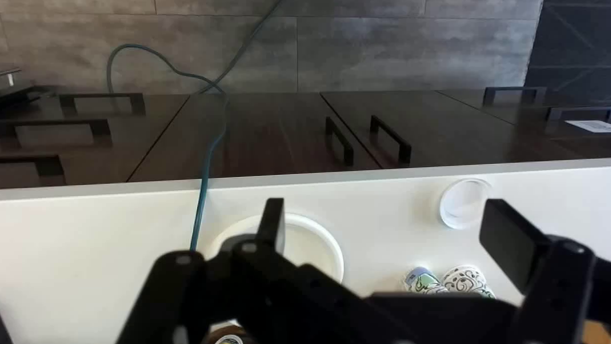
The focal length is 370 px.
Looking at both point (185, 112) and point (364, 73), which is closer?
point (185, 112)

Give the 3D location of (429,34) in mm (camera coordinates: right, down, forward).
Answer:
(456, -504, 1342)

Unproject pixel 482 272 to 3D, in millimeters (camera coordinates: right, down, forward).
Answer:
(324, 184, 667)

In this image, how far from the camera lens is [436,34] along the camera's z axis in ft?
4.405

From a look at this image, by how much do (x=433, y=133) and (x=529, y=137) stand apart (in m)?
0.209

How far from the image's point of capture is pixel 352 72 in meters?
1.363

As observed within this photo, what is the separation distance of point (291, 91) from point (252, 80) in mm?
148

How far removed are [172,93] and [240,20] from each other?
35.2cm

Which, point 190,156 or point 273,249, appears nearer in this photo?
point 273,249

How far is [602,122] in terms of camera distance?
0.920 metres

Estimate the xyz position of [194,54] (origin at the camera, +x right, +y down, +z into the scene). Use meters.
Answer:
(-0.383, -0.408, 1.281)

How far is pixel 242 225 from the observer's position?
1.825ft

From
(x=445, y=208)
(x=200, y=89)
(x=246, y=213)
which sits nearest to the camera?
(x=246, y=213)

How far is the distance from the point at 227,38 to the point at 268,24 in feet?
0.490

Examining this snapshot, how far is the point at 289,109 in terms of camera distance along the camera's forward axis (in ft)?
3.539

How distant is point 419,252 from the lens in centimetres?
63.0

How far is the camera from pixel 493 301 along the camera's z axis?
0.309ft

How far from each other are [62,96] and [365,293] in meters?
1.036

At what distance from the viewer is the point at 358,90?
1.391 meters

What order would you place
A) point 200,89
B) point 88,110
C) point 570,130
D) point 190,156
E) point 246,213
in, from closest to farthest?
point 246,213, point 190,156, point 570,130, point 88,110, point 200,89

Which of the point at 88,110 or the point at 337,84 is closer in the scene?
the point at 88,110

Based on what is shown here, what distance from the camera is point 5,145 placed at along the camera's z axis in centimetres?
75.5

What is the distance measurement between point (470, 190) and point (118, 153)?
2.096ft
